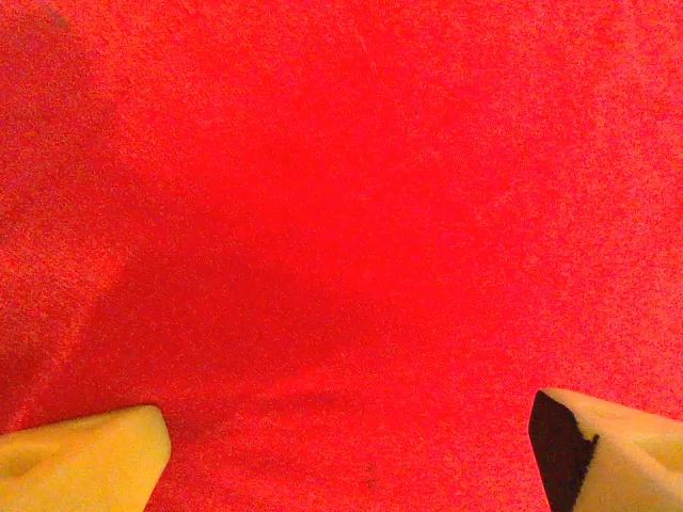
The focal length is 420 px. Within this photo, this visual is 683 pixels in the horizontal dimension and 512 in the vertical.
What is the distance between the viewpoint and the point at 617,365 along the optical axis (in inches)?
5.67

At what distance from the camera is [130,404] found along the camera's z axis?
90 millimetres

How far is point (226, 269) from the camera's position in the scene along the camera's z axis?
3.56 inches

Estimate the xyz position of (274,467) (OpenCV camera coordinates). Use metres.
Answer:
(-0.016, 0.053, 0.106)

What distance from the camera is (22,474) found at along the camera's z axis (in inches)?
2.69

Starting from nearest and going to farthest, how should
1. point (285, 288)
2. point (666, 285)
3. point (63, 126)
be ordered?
1. point (63, 126)
2. point (285, 288)
3. point (666, 285)

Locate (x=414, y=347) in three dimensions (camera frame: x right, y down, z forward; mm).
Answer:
(21, 24, 113)

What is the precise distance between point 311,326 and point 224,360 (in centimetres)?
2.1

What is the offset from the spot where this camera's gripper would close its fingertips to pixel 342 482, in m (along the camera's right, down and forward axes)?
(0.000, 0.027, 0.021)

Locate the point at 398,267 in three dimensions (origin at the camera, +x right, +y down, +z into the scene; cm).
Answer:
(1.6, 0.3, 10.5)

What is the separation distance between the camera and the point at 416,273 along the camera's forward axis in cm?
10.8

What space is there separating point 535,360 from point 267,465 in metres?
0.09

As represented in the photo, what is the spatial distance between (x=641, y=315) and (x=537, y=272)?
5.3 cm

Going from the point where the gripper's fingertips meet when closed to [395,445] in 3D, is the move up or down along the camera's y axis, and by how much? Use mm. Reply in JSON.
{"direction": "down", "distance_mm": 19}

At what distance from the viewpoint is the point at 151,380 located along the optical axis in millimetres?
90

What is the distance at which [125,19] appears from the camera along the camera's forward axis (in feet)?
0.24

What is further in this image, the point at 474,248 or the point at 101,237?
the point at 474,248

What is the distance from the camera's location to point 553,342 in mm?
131

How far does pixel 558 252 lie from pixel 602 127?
0.04 m

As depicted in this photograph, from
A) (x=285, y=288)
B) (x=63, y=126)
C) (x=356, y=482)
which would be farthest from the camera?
(x=356, y=482)

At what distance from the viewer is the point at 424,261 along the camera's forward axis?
0.353ft

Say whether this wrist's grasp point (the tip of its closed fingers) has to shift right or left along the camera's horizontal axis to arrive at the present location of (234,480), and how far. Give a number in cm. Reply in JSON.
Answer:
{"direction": "left", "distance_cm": 2.6}

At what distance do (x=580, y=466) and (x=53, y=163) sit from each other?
110 mm

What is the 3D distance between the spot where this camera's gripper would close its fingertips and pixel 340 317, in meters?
0.02

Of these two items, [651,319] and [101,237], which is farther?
[651,319]

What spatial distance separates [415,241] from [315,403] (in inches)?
1.89

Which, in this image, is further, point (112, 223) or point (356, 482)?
point (356, 482)
